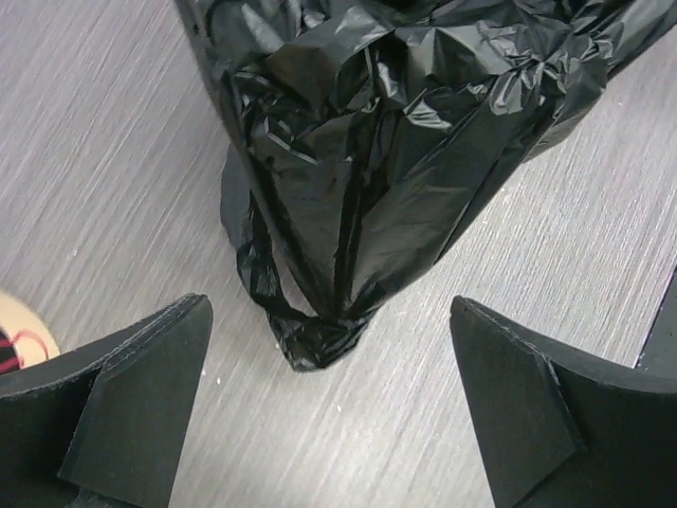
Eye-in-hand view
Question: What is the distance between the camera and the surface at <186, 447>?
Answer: About 33.4 cm.

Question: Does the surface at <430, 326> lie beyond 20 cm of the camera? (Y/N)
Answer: Y.

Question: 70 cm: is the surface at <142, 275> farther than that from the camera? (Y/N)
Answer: N.

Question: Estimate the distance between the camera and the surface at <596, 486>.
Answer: About 7.1 cm.

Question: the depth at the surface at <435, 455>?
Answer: About 34.4 cm.

